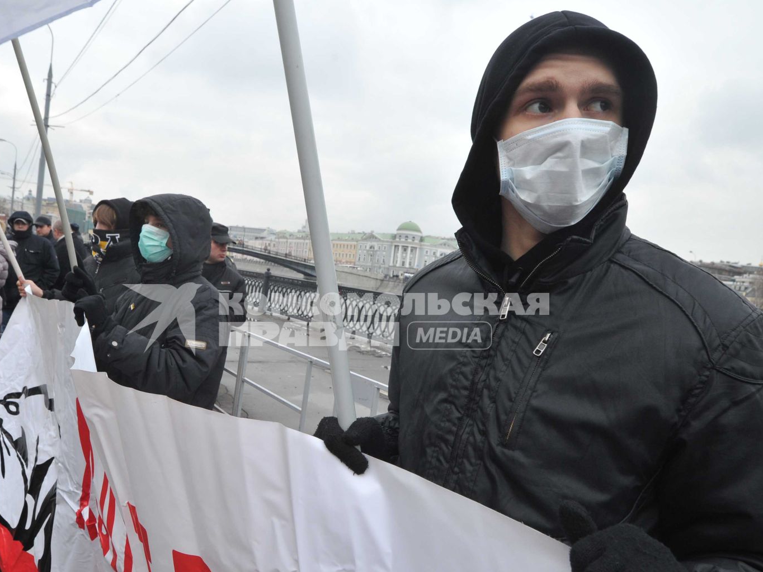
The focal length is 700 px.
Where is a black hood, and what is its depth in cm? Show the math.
Location: (500, 95)
Endpoints: (459, 234), (612, 31)
Span in pixels = sqrt((612 - 459)^2 + (234 - 31)^2) = 254 px
Actual span: about 33.5 cm
Distance = focal length * actual span / span in pixels = 700 * 33.5 / 254 = 92.3 cm
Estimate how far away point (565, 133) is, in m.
0.897
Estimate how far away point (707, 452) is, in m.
0.722
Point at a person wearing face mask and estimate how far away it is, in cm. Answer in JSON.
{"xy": [601, 365], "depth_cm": 78.0}
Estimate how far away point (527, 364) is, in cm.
83.3
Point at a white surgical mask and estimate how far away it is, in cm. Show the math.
Location: (560, 170)
Endpoints: (507, 200), (628, 132)
Span in pixels = sqrt((628 - 507)^2 + (200 - 132)^2) = 139 px
Actual span: about 17.8 cm
Distance = focal length * actual span / span in pixels = 700 * 17.8 / 139 = 89.6 cm
